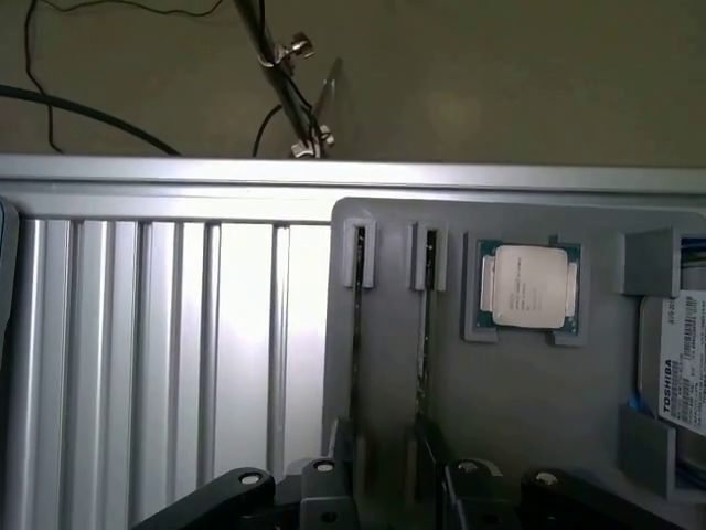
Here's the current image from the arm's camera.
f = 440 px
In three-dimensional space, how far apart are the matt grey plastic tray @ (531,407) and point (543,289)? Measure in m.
0.066 meters
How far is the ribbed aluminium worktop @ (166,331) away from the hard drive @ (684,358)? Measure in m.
0.264 meters
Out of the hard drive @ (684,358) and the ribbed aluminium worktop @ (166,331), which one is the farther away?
the ribbed aluminium worktop
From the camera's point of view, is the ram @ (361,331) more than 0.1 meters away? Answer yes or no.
yes
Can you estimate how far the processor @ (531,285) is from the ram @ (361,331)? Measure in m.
0.093 meters
